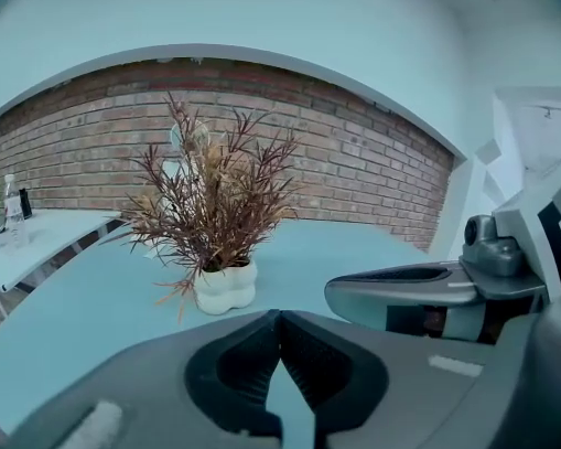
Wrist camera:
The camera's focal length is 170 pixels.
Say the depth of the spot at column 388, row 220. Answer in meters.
0.963m
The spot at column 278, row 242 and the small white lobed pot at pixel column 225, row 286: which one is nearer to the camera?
the small white lobed pot at pixel column 225, row 286
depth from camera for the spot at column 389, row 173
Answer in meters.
0.862m
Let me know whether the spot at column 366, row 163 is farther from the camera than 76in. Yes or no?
no
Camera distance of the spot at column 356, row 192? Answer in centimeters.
84.5cm
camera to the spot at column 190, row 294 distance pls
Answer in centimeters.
24.6cm
